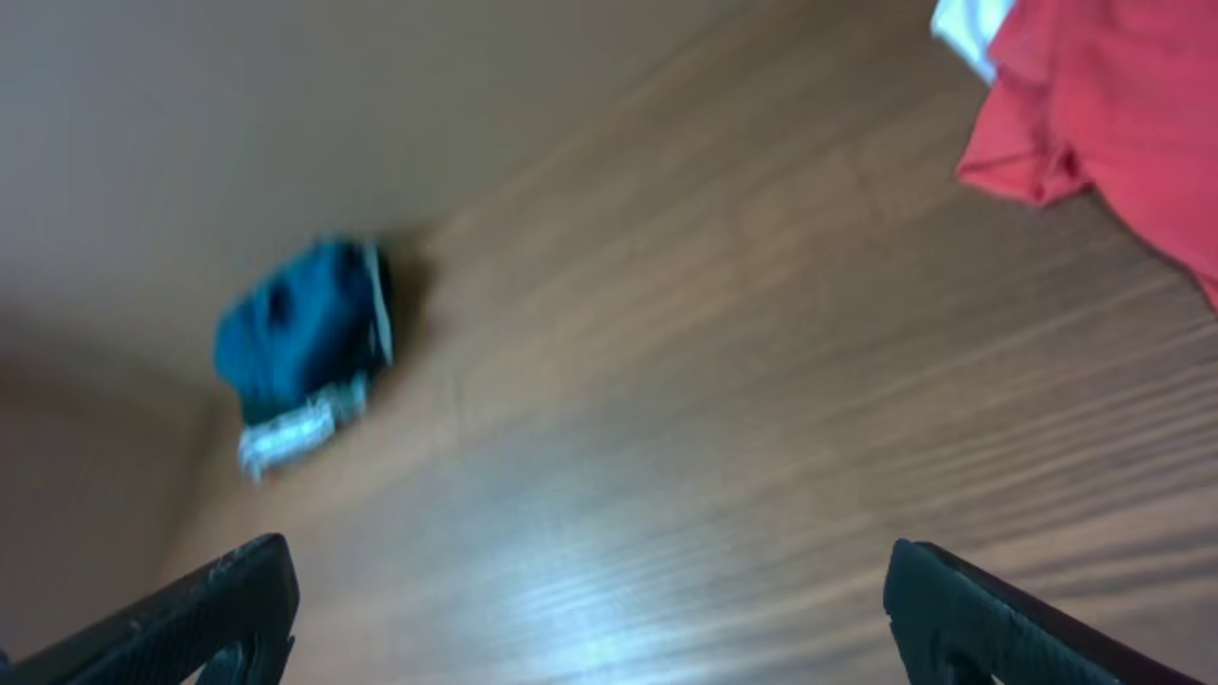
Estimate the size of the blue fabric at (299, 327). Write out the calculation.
Actual size: about 24.6 cm
Opposite edges: (217, 371), (374, 289)
Size in pixels = sqrt((374 - 217)^2 + (371 - 289)^2) = 177 px
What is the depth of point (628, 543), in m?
0.451
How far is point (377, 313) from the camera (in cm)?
79.9
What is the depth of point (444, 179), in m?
0.825
